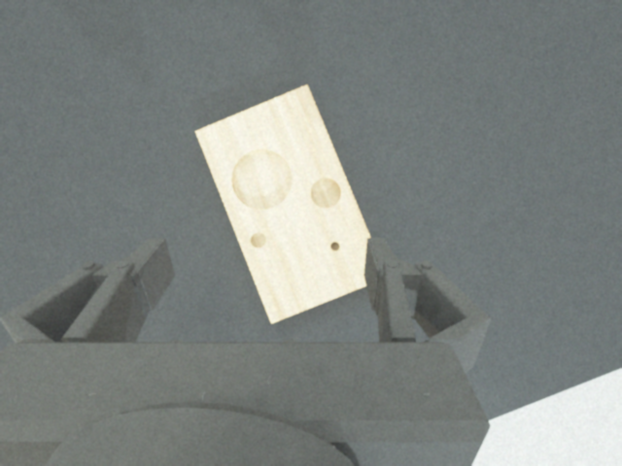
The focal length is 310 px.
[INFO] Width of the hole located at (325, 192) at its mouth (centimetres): 2 cm
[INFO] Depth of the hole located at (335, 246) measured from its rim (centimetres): 1 cm
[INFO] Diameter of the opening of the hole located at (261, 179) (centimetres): 5 cm
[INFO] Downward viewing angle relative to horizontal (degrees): 87°
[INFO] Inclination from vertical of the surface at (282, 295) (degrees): 90°
